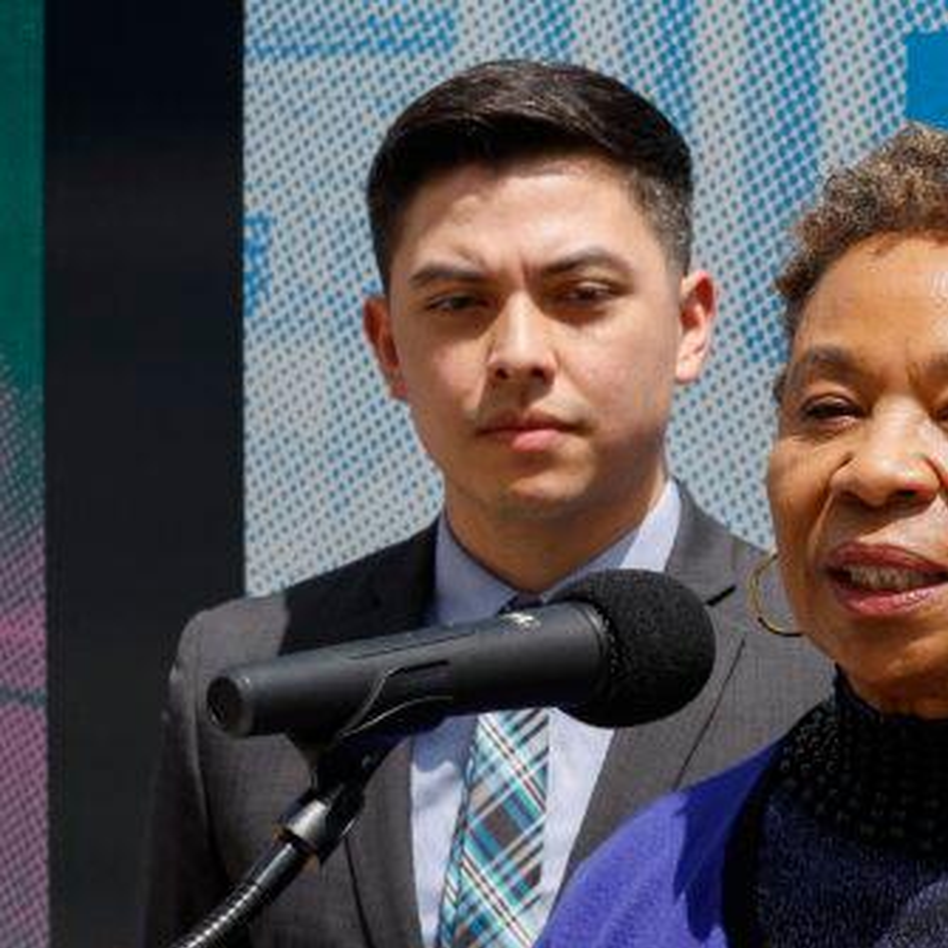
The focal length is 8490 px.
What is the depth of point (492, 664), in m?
2.849
